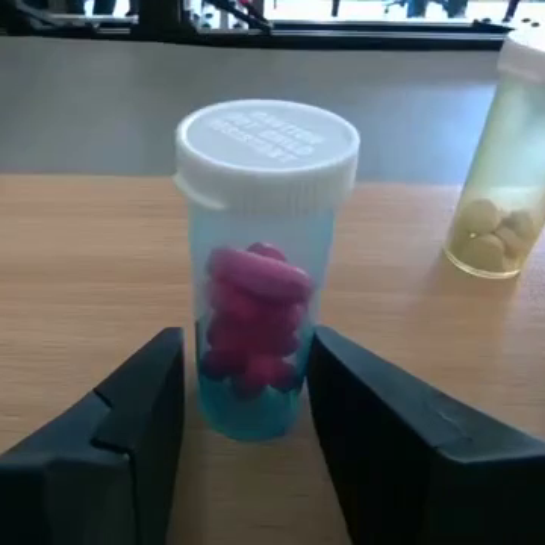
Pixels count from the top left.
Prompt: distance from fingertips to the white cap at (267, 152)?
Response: Roughly 0.053 meters.

